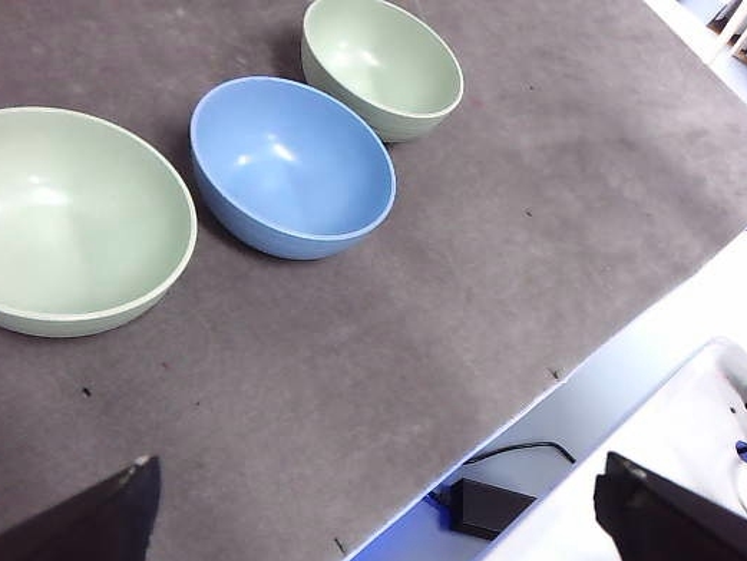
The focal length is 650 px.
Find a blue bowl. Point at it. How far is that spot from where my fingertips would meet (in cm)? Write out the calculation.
Where the fingertips would meet: at (381, 476), depth ≈ 13.3 cm
Blue bowl: at (288, 164), depth ≈ 47.8 cm
Ahead = object depth - fingertip depth = 47.8 - 13.3 = 34.5 cm
Right of the fingertips ≈ -6.8 cm
Down from the fingertips ≈ -16.0 cm
Distance = sqrt(ahead^2 + right^2 + down^2) = sqrt(34.5^2 + (-6.8)^2 + (-16.0)^2) = 38.6 cm
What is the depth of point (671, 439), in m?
0.522
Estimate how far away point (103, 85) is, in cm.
46.1
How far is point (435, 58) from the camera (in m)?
0.565
